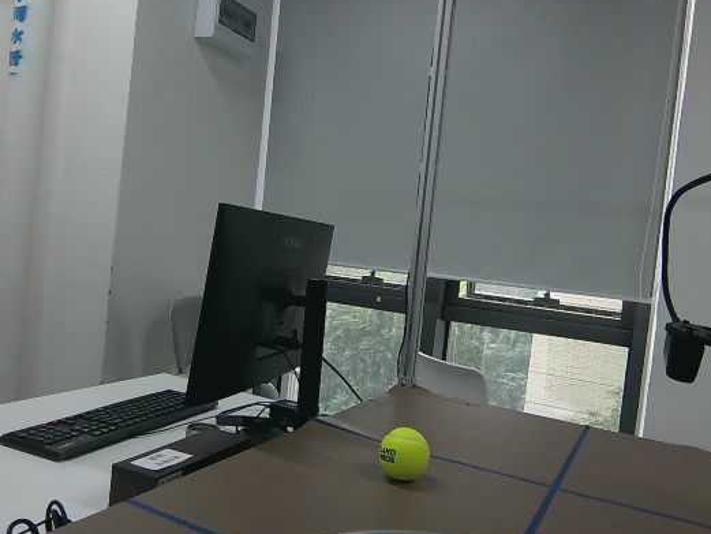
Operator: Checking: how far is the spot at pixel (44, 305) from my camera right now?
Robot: About 234.5 cm
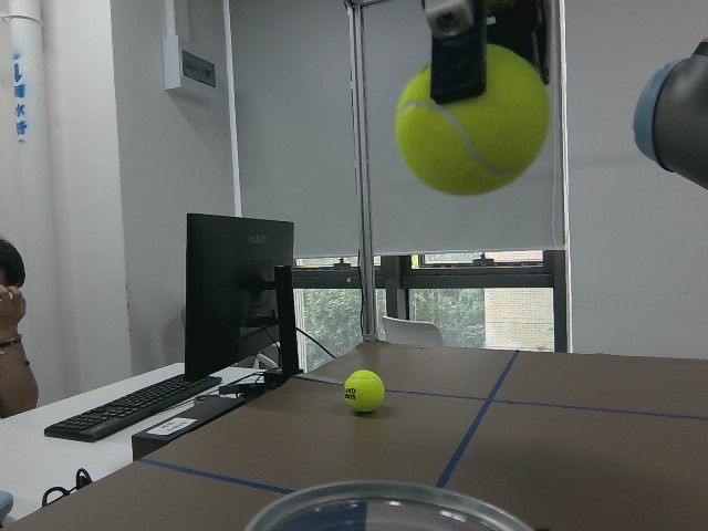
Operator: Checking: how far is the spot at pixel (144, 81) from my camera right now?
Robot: About 234.1 cm
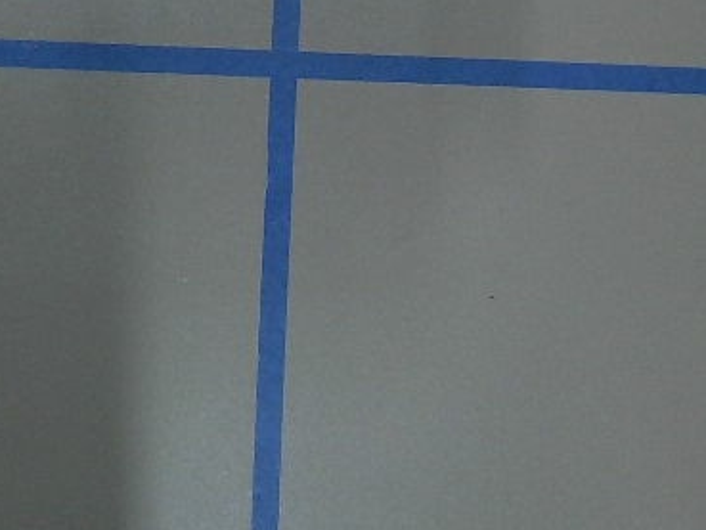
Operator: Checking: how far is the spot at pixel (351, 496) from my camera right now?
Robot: About 34.4 cm
